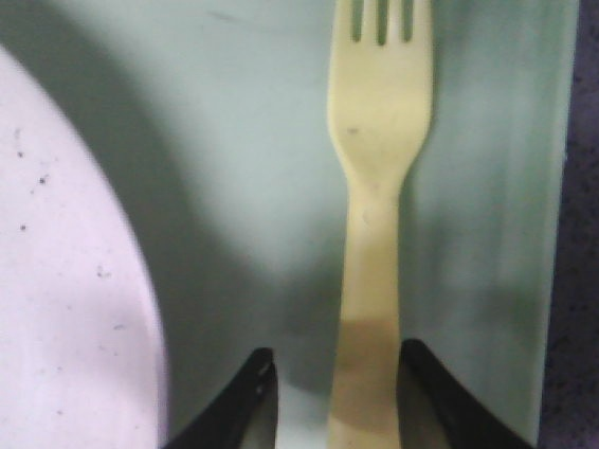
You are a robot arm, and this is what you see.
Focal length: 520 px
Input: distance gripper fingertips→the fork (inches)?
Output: approx. 2.6 inches
